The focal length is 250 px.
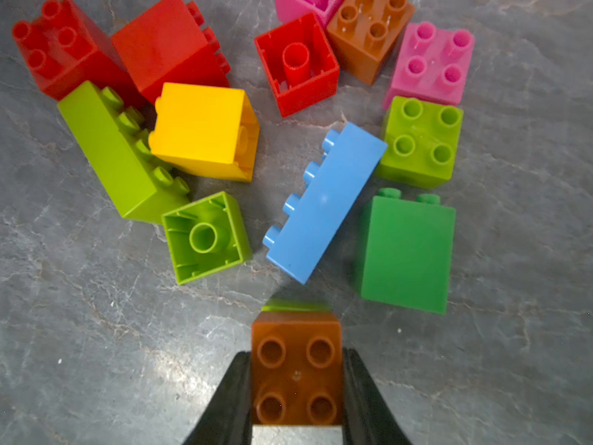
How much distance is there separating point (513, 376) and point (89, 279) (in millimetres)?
223

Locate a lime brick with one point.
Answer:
(295, 306)

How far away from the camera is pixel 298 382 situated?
0.080m

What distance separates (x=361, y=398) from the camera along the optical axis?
0.066m

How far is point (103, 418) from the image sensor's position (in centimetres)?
13.1

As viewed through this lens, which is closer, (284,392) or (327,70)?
(284,392)

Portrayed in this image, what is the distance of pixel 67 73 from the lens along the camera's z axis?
11.1 centimetres

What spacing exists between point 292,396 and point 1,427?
0.178m

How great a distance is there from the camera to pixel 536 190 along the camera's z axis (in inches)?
4.95

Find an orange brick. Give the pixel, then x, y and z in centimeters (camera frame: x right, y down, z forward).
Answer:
(296, 386), at (0.0, 4.9, 8.0)

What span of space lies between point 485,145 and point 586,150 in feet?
0.155

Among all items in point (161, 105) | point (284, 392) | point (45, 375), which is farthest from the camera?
point (45, 375)

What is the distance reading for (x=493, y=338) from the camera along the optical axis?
12.1cm

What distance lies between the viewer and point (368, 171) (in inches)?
4.03

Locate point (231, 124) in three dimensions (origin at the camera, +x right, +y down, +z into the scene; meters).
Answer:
(-0.028, -0.040, 0.108)

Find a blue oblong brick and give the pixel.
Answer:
(325, 202)

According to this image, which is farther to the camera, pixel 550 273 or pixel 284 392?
pixel 550 273

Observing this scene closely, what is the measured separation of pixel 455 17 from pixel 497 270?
130 mm

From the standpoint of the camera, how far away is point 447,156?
109 mm

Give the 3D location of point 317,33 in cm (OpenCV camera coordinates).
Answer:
(1.0, -8.5, 12.0)
